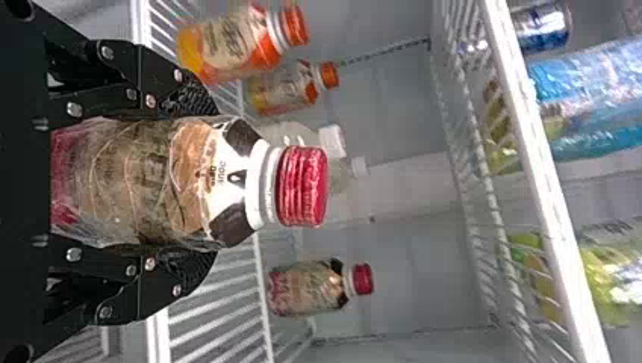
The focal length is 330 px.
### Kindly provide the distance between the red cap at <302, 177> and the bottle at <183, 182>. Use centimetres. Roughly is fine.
5cm.

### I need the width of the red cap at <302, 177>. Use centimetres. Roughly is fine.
2cm.

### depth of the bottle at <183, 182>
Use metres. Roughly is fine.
0.14m.

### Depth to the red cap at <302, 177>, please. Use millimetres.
145mm.

